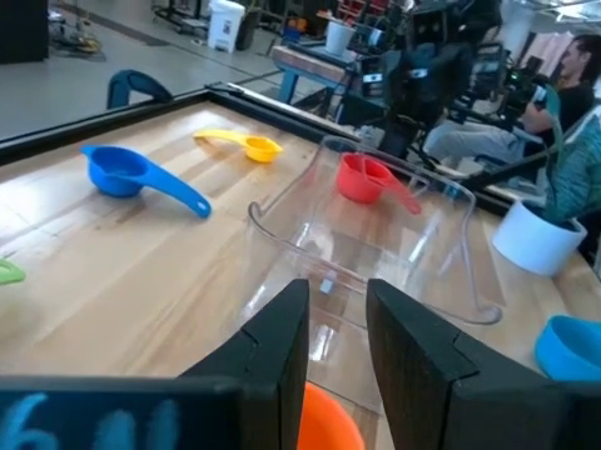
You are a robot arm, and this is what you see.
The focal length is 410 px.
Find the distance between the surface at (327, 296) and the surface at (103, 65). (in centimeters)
Approx. 403.9 cm.
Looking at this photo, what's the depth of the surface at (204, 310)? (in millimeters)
Approx. 321 mm.
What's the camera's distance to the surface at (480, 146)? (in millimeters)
Approx. 1886 mm.
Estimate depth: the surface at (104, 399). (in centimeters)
Approx. 3.5 cm.
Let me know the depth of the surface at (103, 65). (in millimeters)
Approx. 3665 mm.
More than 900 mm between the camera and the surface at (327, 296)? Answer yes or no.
No.
